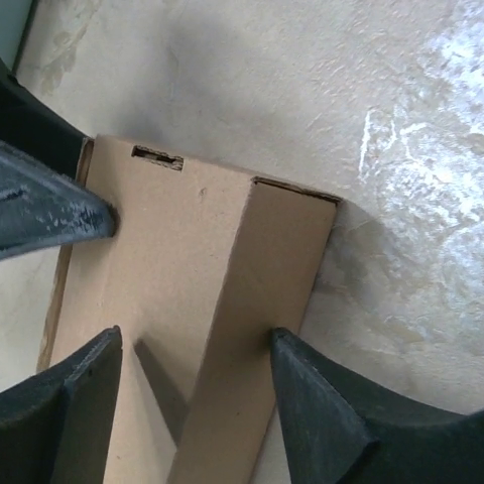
**Question:** Estimate the distance between the camera and the box located at (201, 276). Tell me briefly.
**Answer:** Approximately 5.2 inches.

